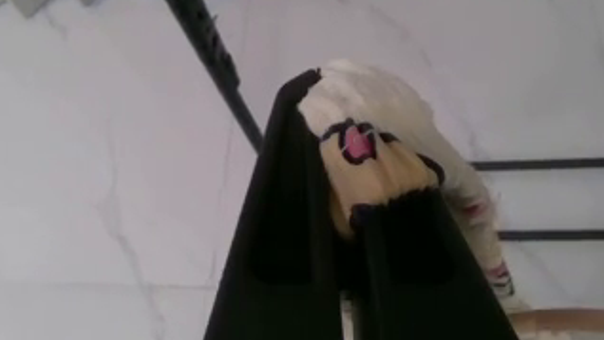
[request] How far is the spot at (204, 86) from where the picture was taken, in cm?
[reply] 145.2cm
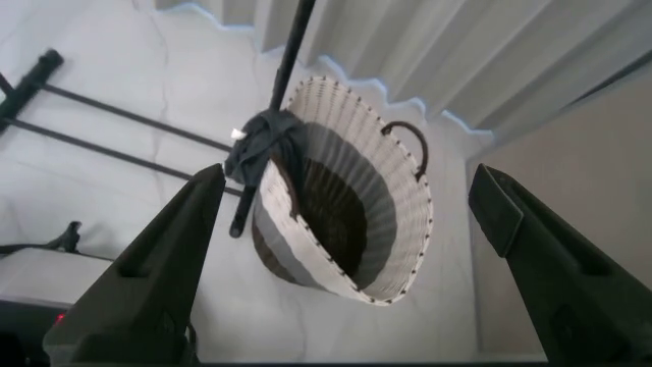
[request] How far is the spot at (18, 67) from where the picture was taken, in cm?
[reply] 101.0cm
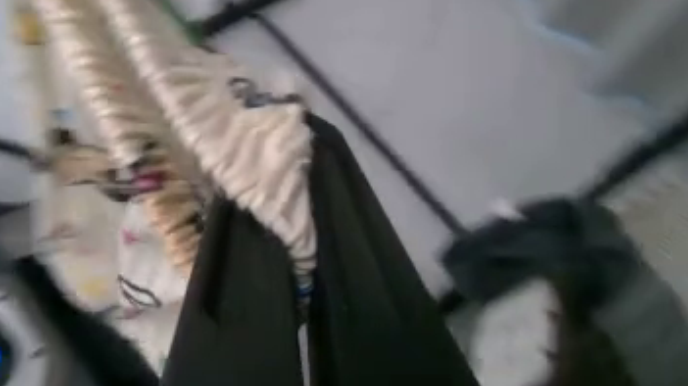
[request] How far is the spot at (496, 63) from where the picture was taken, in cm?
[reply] 144.5cm
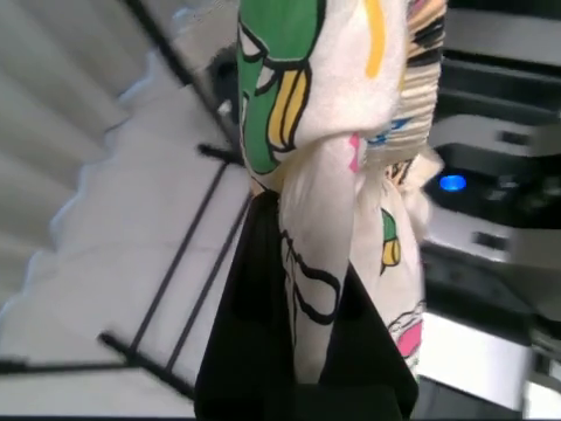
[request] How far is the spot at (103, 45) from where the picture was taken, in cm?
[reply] 134.1cm
